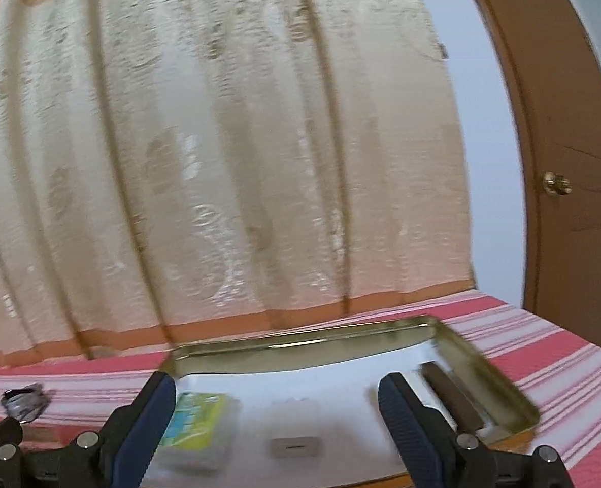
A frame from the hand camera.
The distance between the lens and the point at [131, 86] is 35.9 cm.
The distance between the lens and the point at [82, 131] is 33.1 cm.
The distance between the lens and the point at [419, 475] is 6.5 cm.
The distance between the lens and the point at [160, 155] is 37.6 cm.
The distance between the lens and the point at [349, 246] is 44.3 cm.
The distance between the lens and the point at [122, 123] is 37.6 cm.
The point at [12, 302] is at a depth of 33.5 cm.
